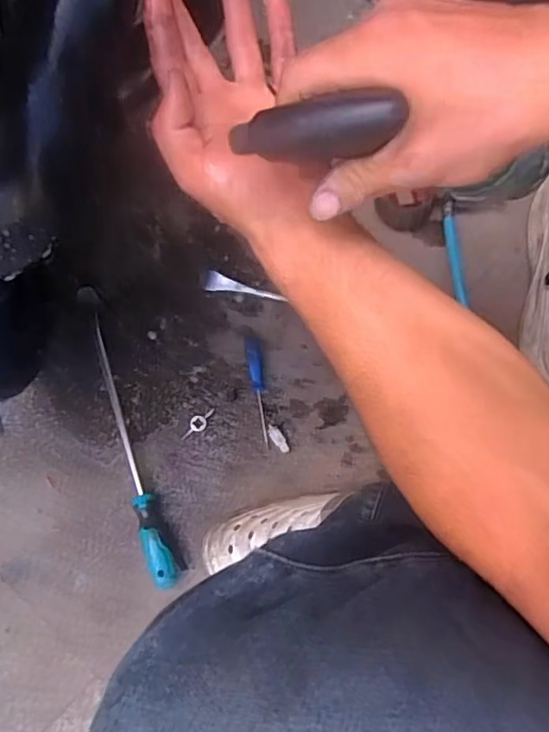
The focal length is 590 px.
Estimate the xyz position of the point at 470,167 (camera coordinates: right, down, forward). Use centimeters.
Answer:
(9.1, -9.1, 29.3)

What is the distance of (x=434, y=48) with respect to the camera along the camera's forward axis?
0.28m

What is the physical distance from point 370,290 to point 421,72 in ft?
0.35

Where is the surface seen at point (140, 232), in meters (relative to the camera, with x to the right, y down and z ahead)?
(-0.169, -0.163, 0.771)

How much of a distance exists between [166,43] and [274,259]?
0.490ft

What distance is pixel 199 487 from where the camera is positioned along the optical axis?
67.2 cm

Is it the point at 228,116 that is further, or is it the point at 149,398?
the point at 149,398

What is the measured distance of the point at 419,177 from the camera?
0.988 feet

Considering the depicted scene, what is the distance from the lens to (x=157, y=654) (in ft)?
0.67

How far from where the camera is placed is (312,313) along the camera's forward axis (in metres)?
0.36

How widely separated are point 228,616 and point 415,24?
261 mm

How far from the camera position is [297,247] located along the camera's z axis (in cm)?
37.2

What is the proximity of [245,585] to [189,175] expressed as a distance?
25.0 cm

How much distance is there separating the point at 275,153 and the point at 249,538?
1.328 feet

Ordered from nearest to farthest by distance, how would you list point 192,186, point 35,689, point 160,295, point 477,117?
point 477,117 → point 192,186 → point 35,689 → point 160,295

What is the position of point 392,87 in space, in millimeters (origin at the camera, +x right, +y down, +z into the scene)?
(52, -122, 282)

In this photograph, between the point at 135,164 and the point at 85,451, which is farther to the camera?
the point at 135,164

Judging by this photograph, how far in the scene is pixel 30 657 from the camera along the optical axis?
60.4 centimetres

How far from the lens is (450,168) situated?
29.5 cm

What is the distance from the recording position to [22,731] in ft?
1.89

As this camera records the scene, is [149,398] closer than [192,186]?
No

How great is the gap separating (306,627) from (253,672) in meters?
0.03

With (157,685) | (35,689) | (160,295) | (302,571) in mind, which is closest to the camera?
(157,685)
